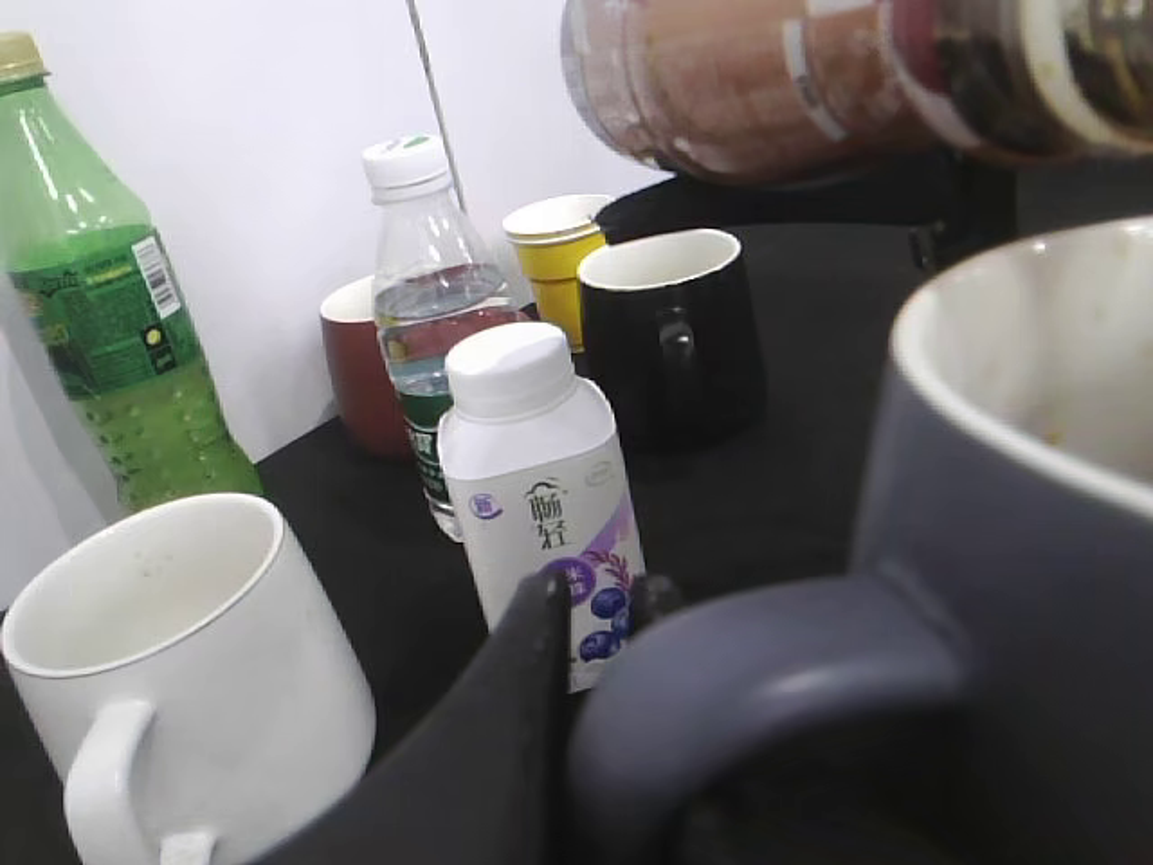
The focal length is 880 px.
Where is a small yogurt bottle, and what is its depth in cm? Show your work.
Pixel: (532, 487)
Edge pixels: (462, 528), (628, 486)
Apparent span = sqrt((628 - 462)^2 + (528 - 486)^2) = 171 px
Real span ≈ 5.2 cm
Depth = focal length * real span / apparent span = 880 * 5.2 / 171 = 26.8 cm
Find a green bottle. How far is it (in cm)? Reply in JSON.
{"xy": [99, 305], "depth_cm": 35.2}
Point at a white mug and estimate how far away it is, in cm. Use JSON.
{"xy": [161, 665], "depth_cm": 22.0}
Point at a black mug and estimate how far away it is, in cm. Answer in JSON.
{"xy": [665, 336], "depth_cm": 38.8}
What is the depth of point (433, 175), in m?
0.328
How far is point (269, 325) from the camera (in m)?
0.487
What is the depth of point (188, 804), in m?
0.230
